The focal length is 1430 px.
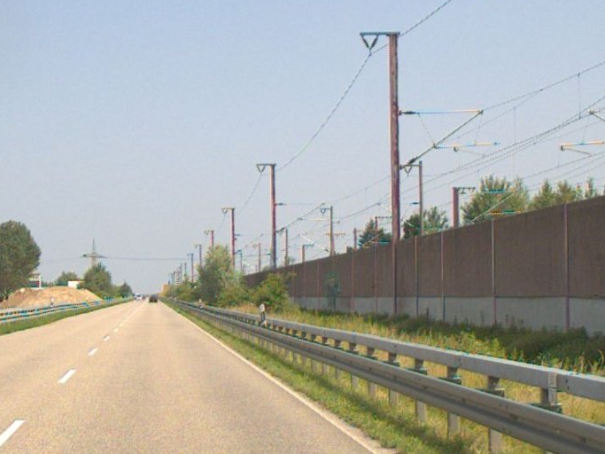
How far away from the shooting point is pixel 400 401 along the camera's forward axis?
20.5 metres

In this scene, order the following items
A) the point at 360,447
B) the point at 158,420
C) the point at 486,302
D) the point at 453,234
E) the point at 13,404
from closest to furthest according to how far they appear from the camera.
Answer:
the point at 360,447 → the point at 158,420 → the point at 13,404 → the point at 486,302 → the point at 453,234

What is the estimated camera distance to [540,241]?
1508 inches

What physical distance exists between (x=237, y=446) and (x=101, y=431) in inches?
79.6

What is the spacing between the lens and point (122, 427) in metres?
16.4

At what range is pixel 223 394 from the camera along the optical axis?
2252 centimetres

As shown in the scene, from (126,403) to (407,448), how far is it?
7.02 m

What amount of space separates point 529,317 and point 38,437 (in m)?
26.0

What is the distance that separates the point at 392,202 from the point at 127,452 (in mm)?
47078

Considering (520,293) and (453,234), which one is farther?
(453,234)

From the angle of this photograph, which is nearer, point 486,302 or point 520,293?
point 520,293

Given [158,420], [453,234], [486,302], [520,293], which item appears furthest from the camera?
[453,234]

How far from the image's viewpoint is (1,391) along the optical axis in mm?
22194

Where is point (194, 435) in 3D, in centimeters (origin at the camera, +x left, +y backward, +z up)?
(119, -1563, -219)

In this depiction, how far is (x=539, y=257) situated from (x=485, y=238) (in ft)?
20.2

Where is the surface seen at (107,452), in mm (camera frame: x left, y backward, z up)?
(1901, -13824, -2101)

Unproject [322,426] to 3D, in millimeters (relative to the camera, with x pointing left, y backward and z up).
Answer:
(-245, -17235, -2279)

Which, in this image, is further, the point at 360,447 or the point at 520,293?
the point at 520,293

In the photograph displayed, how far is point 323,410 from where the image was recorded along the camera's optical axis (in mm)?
19489

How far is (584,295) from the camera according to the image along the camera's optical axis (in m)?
34.5

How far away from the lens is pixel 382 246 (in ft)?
210

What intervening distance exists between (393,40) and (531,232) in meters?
23.1

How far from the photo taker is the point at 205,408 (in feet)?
64.2
